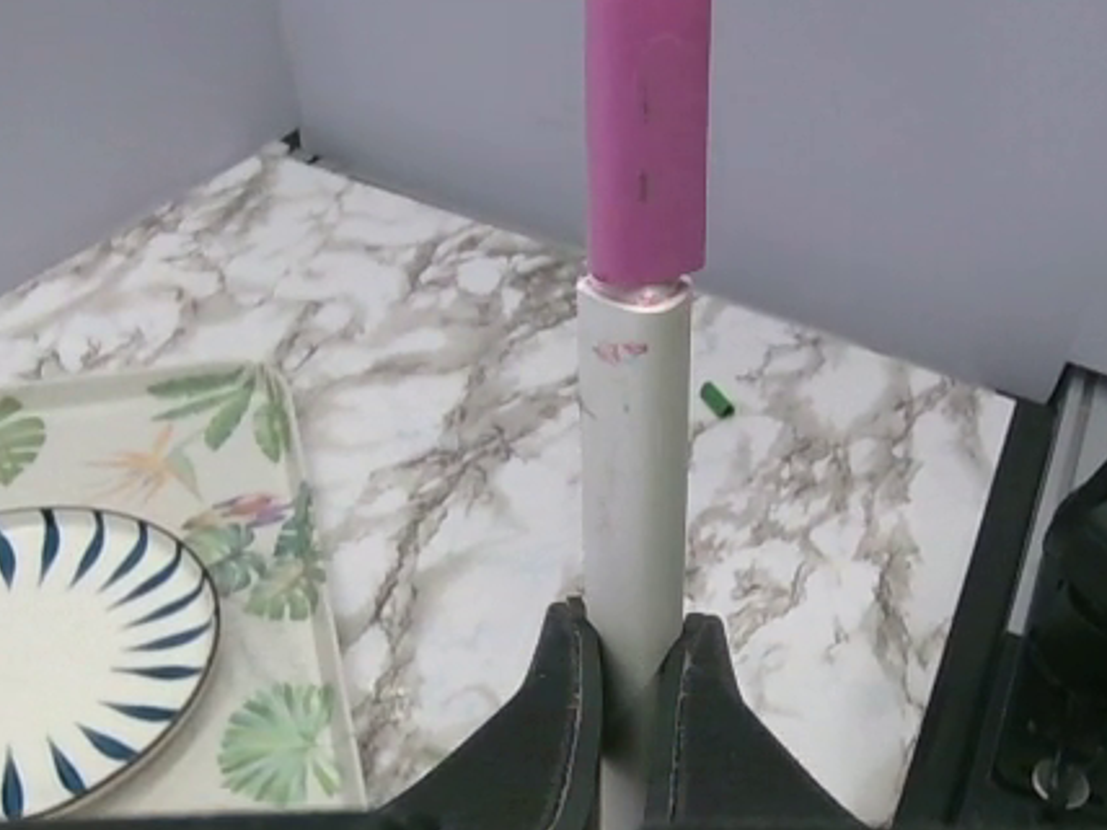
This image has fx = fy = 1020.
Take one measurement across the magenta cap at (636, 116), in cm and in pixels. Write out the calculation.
Actual size ≈ 1.2 cm
Opposite edges: (588, 116), (707, 116)
Size in the image = 707 − 588 = 119 px
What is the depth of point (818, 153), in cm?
78.2
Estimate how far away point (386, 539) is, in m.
0.610
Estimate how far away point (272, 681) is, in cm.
52.5
